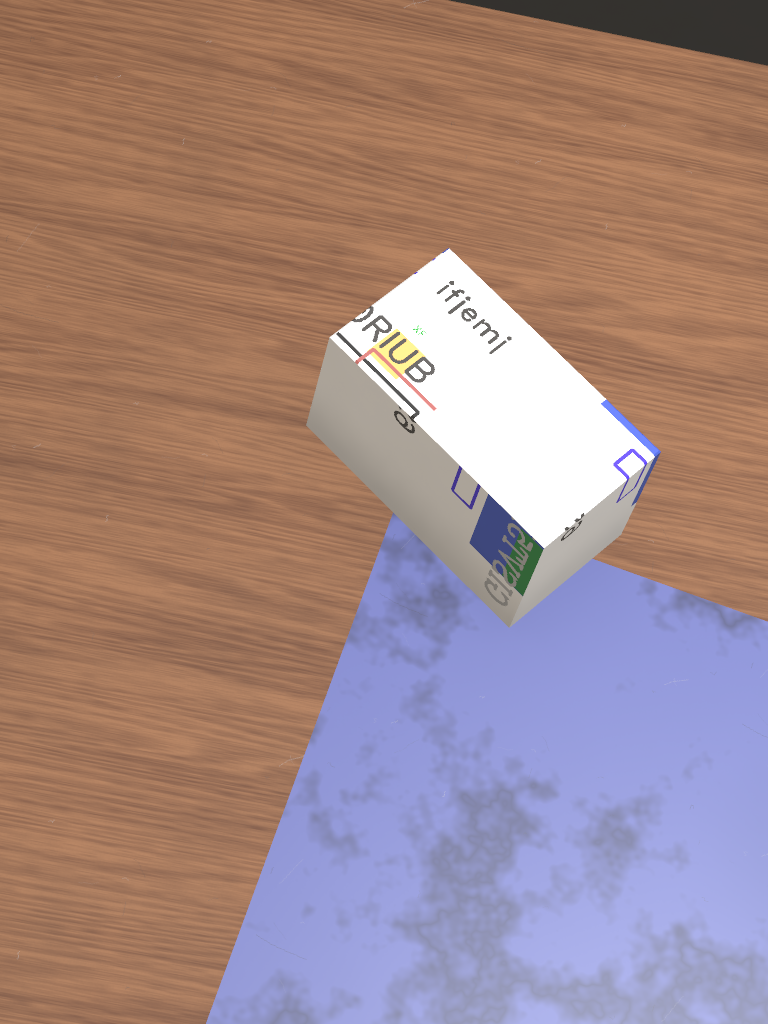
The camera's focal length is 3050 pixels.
Query: What is the distance between the camera and the spot at (x=509, y=384)? In m, please.
Result: ~1.21 m
Query: distance the spot at (x=369, y=199) and the spot at (x=509, y=384)
In m, please.
Result: ~0.16 m
Query: What's the straight distance from the spot at (x=562, y=574) over to the box at (x=479, y=436)? In m, please.
Result: ~0.08 m
Query: For this image, determine the depth of the box at (x=479, y=436). In m, please.
Result: ~1.20 m
Query: Please tell me the depth of the spot at (x=562, y=574) as seen from the camera. In m, please.
Result: ~1.24 m
Query: Camera distance of the spot at (x=701, y=647)? In m, please.
Result: ~1.25 m
Query: Camera distance of the spot at (x=486, y=507)? In m, please.
Result: ~1.20 m
